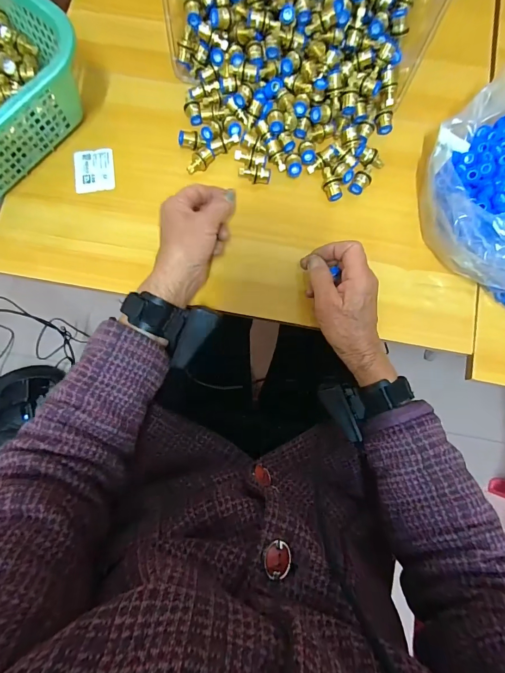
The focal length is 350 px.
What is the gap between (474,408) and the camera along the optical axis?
86.5 centimetres

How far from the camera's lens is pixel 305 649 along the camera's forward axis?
0.538 ft

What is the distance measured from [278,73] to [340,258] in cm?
25.6

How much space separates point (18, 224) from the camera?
1.393 ft

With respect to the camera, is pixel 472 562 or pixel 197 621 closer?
pixel 197 621

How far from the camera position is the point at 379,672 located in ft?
0.67

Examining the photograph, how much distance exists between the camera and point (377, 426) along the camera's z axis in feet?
1.14

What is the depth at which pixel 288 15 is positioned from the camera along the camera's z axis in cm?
40.7

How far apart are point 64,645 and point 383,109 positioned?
57.9 cm

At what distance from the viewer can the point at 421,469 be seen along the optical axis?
0.32 m

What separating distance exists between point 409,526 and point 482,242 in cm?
29.0

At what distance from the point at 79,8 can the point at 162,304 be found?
1.516 feet

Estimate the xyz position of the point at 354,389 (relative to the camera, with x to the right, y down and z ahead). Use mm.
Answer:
(111, 58, 376)

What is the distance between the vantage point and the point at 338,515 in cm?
37.2

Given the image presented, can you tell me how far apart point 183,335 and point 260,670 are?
0.858ft

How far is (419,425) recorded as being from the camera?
0.33 m

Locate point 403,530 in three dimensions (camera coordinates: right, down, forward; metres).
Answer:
(0.141, 0.182, 0.325)

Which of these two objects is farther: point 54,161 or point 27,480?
point 54,161

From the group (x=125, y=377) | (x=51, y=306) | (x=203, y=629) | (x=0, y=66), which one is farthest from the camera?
(x=51, y=306)

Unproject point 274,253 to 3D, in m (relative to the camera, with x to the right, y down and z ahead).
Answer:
(0.027, -0.103, 0.430)

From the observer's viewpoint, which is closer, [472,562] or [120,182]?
[472,562]

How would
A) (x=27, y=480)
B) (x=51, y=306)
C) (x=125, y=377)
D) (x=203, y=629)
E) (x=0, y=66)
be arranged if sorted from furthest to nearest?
(x=51, y=306) → (x=0, y=66) → (x=125, y=377) → (x=27, y=480) → (x=203, y=629)

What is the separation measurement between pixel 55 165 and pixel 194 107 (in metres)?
0.19
